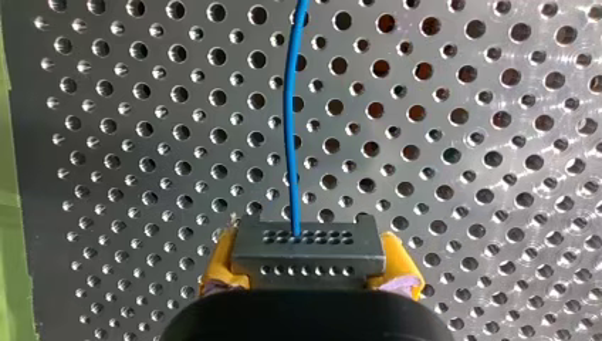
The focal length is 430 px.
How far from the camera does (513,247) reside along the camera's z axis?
0.230 metres

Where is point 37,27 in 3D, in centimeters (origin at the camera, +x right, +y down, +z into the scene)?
(-13.4, -7.8, 21.6)

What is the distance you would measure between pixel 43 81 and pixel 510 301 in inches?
11.06

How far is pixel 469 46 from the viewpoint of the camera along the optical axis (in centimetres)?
19.8

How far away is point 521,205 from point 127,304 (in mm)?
239

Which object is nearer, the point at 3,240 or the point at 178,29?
the point at 178,29

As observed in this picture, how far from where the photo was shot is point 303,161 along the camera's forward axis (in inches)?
8.89

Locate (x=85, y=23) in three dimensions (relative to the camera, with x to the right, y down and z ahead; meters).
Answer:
(-0.107, -0.079, 0.213)

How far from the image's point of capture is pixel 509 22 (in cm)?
19.3

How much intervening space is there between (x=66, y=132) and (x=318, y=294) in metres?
0.207

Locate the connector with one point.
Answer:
(307, 247)

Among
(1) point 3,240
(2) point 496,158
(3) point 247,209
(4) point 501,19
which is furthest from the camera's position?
(1) point 3,240

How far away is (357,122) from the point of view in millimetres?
216

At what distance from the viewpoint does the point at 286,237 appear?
119 mm

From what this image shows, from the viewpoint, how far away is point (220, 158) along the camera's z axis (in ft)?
0.755

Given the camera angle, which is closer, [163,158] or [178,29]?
[178,29]

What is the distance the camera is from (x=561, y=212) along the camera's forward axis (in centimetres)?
22.1

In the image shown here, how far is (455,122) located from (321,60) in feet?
0.240
